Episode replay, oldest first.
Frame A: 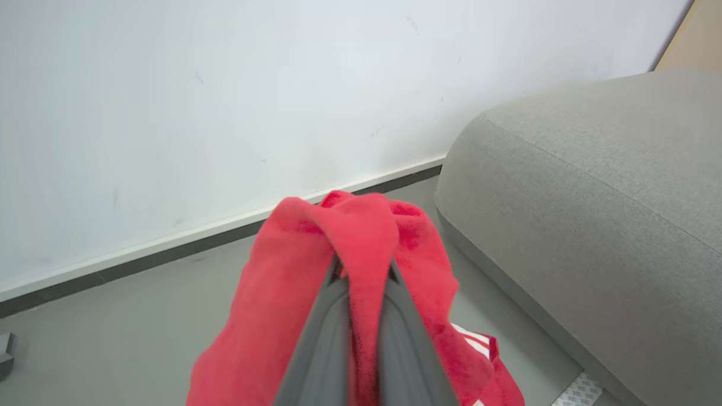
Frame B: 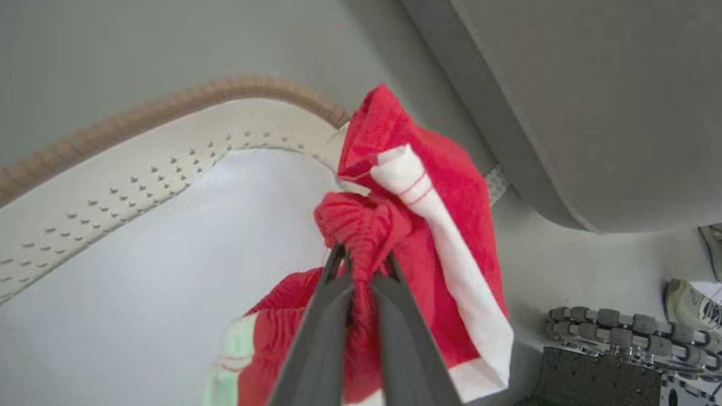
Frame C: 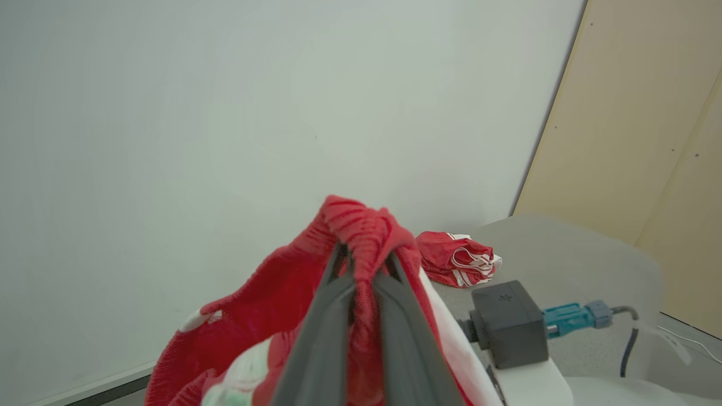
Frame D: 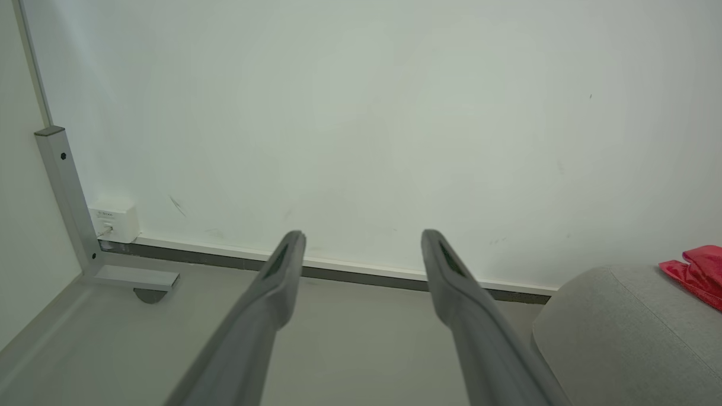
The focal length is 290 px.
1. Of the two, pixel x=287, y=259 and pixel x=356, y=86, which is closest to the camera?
pixel x=287, y=259
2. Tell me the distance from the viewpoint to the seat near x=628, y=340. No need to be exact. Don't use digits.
eighteen inches
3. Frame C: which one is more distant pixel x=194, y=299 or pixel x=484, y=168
pixel x=484, y=168
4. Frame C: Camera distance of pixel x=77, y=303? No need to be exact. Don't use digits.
twenty inches
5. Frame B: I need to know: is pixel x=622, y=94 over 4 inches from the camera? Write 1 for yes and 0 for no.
1
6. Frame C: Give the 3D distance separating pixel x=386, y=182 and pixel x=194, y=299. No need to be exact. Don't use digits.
twenty-five inches
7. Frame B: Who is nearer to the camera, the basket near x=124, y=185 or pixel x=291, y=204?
the basket near x=124, y=185
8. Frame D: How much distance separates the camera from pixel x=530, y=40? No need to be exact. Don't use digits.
twenty-two inches
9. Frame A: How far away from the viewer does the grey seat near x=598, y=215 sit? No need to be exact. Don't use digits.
fifteen inches
